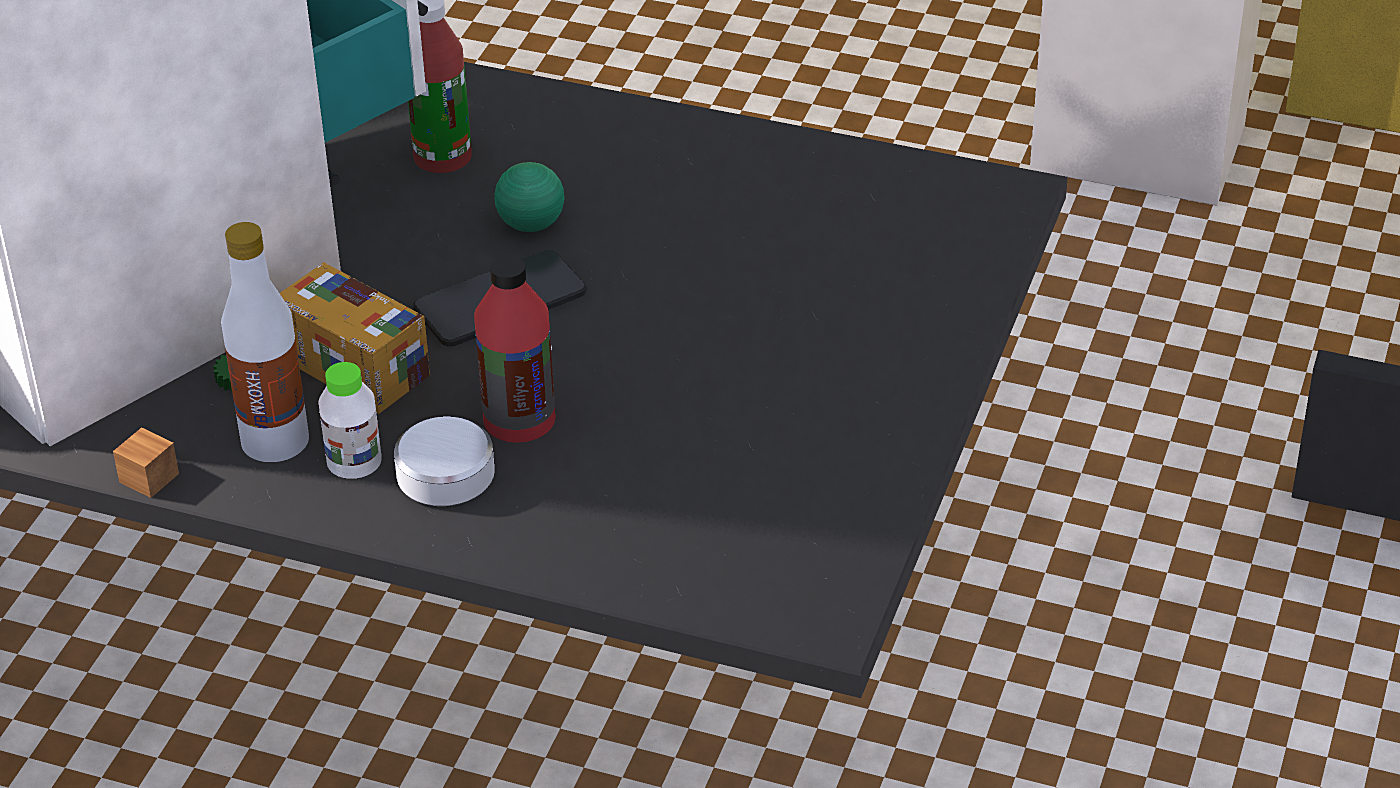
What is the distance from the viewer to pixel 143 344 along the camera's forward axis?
99.16 inches

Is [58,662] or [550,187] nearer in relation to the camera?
[550,187]

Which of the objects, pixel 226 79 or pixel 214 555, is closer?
pixel 226 79

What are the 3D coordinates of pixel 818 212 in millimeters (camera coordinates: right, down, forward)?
(114, -175, 2738)

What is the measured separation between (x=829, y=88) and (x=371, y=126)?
4.746 ft

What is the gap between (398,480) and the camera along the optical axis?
2.45 metres

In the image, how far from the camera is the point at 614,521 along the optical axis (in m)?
2.42

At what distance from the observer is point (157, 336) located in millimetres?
2526

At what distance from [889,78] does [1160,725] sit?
1309 millimetres

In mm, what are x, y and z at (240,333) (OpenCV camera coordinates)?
(-387, -51, 2390)

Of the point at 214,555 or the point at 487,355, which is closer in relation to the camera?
the point at 487,355

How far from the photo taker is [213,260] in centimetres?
252.7

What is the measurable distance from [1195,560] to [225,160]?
4.781ft

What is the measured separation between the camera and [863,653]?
2299 mm

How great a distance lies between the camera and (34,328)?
242.1 centimetres

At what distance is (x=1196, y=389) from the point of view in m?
3.67

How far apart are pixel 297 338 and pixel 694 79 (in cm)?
175.4
